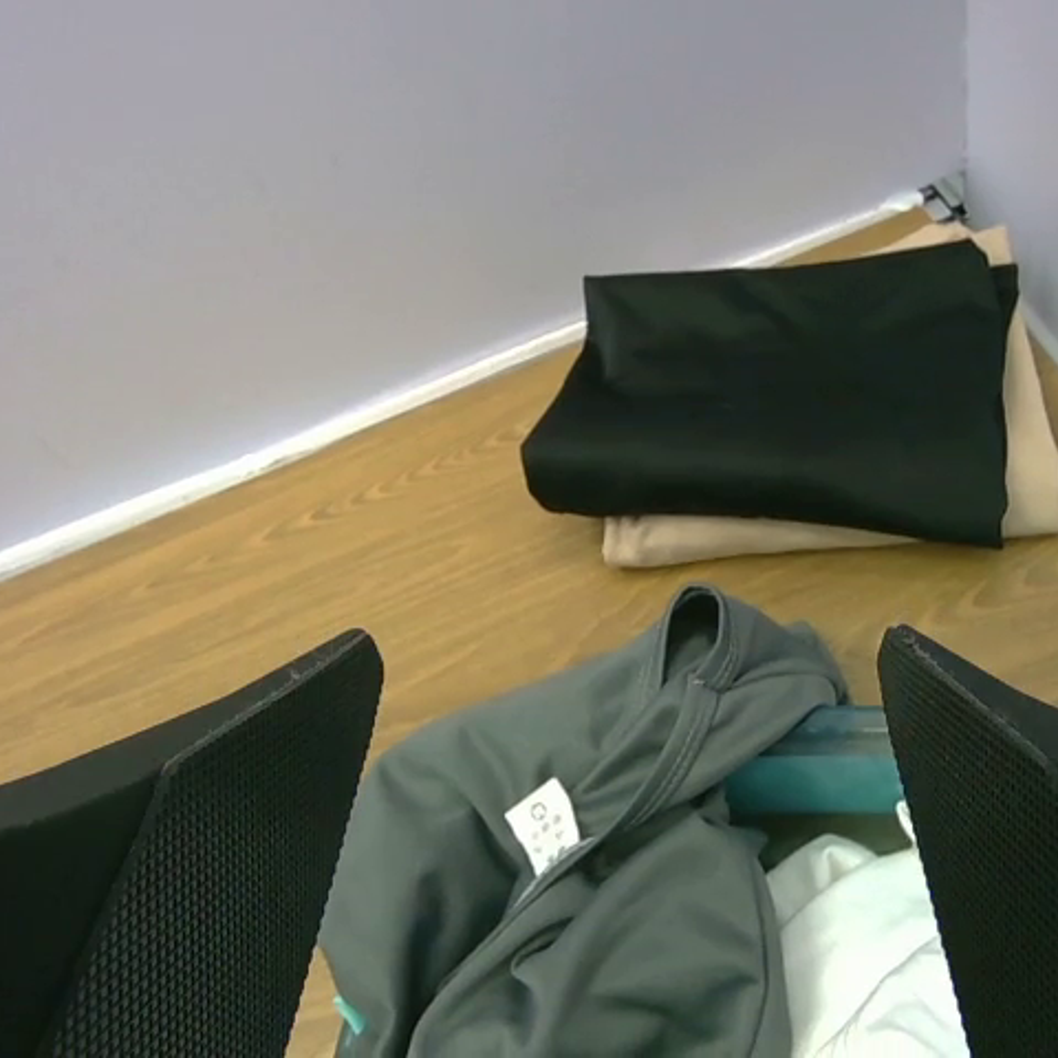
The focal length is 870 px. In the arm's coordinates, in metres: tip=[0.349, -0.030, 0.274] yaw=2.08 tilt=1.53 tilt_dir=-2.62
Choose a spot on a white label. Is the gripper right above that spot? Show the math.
White label: at (543, 821)
Going straight down, the gripper lands at: (805, 928)
Error right in the image ~ -0.087 m
Error up in the image ~ 0.035 m
Image right, in the arm's axes = (cos(yaw), sin(yaw)) = (cos(2.08), sin(2.08)) = (-0.487, 0.873)
Image up, in the arm's axes = (-sin(yaw), cos(yaw)) = (-0.873, -0.487)
Move = error right * image right + error up * image up = -0.087 * (-0.487, 0.873) + 0.035 * (-0.873, -0.487) = (0.012, -0.093) m
Target = tip + move = (0.349, -0.030) + (0.012, -0.093) = (0.361, -0.123) m
Length of the move = sqrt(0.012**2 + (-0.093)**2) = 0.094 m
Lined up (within 0.02 m)? 0.094 >= 0.02, so no
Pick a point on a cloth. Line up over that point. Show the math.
Cloth: at (640, 538)
Going straight down, the gripper lands at: (805, 928)
Error right in the image ~ -0.069 m
Error up in the image ~ 0.203 m
Image right, in the arm's axes = (cos(yaw), sin(yaw)) = (cos(2.08), sin(2.08)) = (-0.487, 0.873)
Image up, in the arm's axes = (-sin(yaw), cos(yaw)) = (-0.873, -0.487)
Move = error right * image right + error up * image up = -0.069 * (-0.487, 0.873) + 0.203 * (-0.873, -0.487) = (-0.144, -0.159) m
Target = tip + move = (0.349, -0.030) + (-0.144, -0.159) = (0.205, -0.189) m
Length of the move = sqrt((-0.144)**2 + (-0.159)**2) = 0.215 m
Lined up before the move (within 0.02 m)? 0.215 >= 0.02, so no
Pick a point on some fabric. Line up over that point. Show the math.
Fabric: at (825, 395)
Going straight down, the gripper lands at: (805, 928)
Error right in the image ~ 0.039 m
Error up in the image ~ 0.255 m
Image right, in the arm's axes = (cos(yaw), sin(yaw)) = (cos(2.08), sin(2.08)) = (-0.487, 0.873)
Image up, in the arm's axes = (-sin(yaw), cos(yaw)) = (-0.873, -0.487)
Move = error right * image right + error up * image up = 0.039 * (-0.487, 0.873) + 0.255 * (-0.873, -0.487) = (-0.242, -0.090) m
Target = tip + move = (0.349, -0.030) + (-0.242, -0.090) = (0.107, -0.120) m
Length of the move = sqrt((-0.242)**2 + (-0.090)**2) = 0.258 m
Lined up before the move (within 0.02 m)? 0.258 >= 0.02, so no
